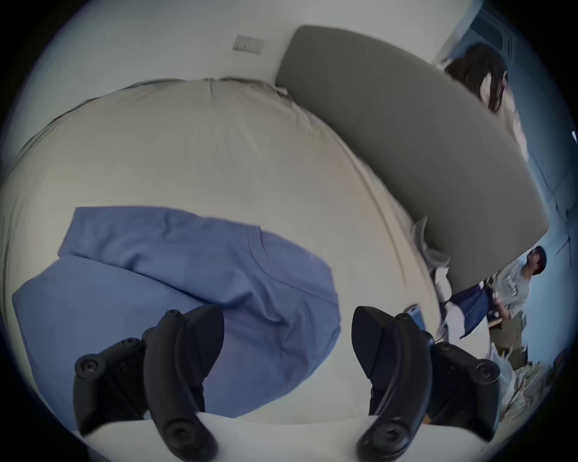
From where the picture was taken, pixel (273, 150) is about 41 cm away.
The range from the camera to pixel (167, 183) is 24 cm.
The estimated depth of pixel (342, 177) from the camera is 48 cm.
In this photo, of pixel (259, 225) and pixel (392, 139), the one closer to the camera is pixel (259, 225).
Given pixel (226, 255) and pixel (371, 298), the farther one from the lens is pixel (371, 298).
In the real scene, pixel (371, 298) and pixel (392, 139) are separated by 54 cm, point to point.
